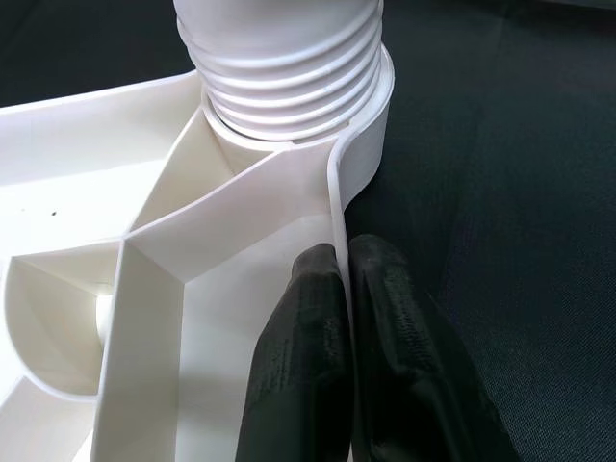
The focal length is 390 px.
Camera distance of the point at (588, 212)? I'd estimate 13.9 centimetres.
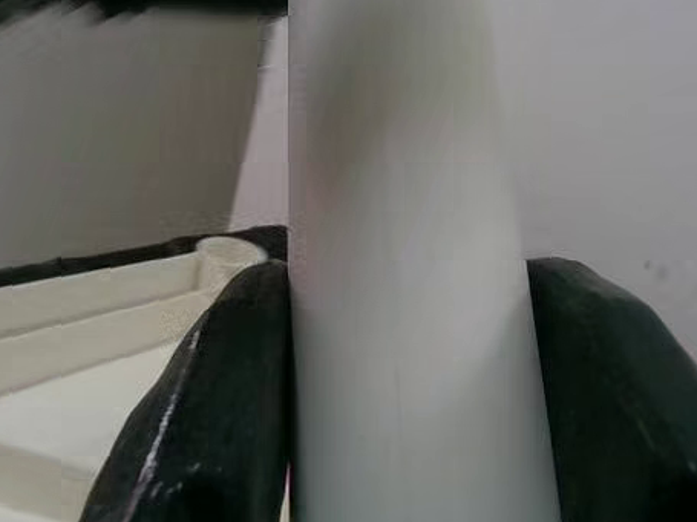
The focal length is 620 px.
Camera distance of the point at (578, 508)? I'd estimate 7.3 centimetres.
